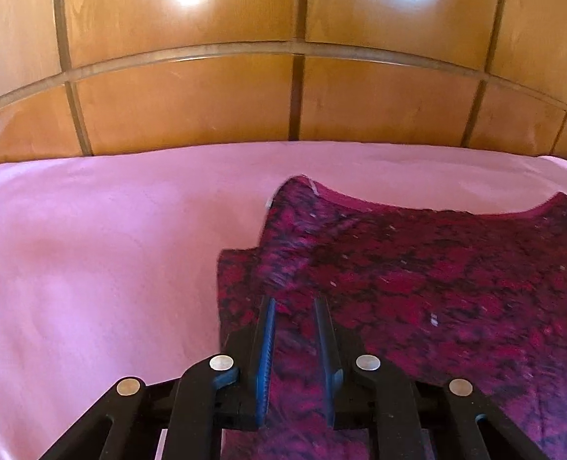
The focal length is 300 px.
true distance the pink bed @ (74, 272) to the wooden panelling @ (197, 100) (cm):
30.2
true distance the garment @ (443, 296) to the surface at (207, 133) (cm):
41.7
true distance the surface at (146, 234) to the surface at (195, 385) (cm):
25.2
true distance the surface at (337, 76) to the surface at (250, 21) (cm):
15.9
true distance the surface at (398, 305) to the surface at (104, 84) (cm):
48.5
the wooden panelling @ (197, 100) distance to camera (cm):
41.8
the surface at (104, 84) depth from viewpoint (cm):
37.0
